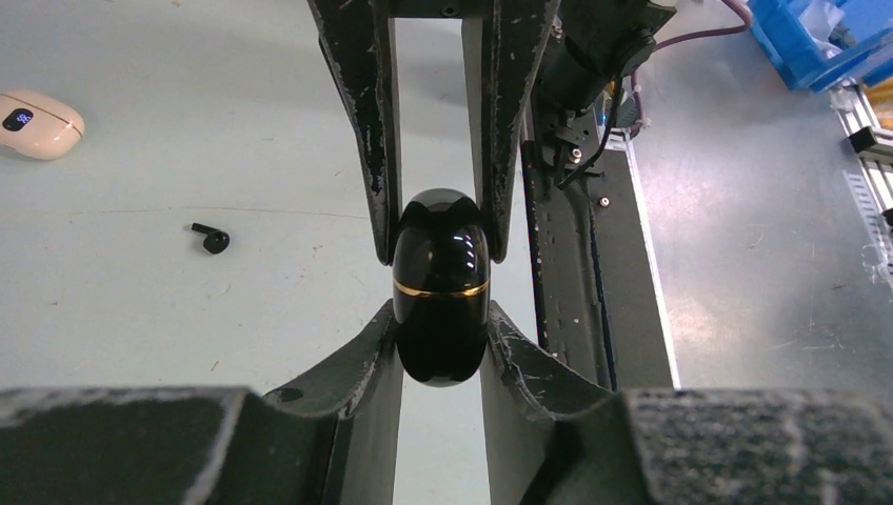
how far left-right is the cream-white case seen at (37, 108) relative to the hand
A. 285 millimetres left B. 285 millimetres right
A
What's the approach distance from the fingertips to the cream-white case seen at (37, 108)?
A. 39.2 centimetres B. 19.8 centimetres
B
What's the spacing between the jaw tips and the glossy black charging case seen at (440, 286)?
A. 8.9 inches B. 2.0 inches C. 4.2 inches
B
